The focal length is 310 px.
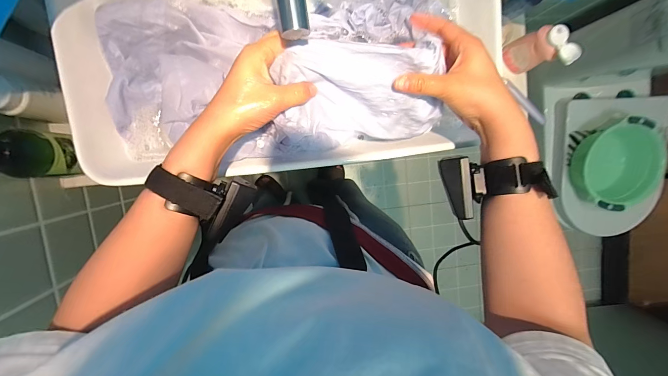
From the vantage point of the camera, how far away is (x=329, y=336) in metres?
0.192

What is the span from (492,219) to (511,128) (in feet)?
0.309

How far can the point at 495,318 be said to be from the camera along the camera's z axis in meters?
0.308

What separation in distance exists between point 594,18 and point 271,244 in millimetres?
957

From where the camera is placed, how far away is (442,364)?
176 millimetres

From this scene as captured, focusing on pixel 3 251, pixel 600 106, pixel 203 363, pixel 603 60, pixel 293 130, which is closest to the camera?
pixel 203 363

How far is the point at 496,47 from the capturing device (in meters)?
0.398

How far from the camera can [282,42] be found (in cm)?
30.5

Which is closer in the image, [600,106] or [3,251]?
[3,251]

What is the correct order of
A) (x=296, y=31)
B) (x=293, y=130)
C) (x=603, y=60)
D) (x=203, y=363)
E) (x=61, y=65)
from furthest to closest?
(x=603, y=60)
(x=61, y=65)
(x=293, y=130)
(x=296, y=31)
(x=203, y=363)

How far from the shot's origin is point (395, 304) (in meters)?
0.222

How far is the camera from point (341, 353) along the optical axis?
181 millimetres

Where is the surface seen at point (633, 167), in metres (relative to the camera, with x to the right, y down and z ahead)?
(0.833, -0.056, 0.854)

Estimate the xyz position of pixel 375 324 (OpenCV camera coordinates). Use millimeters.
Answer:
(27, 90, 202)

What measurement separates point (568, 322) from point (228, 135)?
344 millimetres

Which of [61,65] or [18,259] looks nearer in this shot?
[61,65]

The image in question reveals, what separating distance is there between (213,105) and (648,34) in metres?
0.857

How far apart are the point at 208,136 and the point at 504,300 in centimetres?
32.1

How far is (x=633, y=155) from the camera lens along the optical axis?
849 mm

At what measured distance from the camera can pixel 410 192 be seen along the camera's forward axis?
1324 mm

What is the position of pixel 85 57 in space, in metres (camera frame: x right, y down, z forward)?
(-0.305, -0.161, 0.376)

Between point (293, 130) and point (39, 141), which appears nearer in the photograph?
point (293, 130)

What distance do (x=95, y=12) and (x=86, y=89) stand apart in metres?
0.094
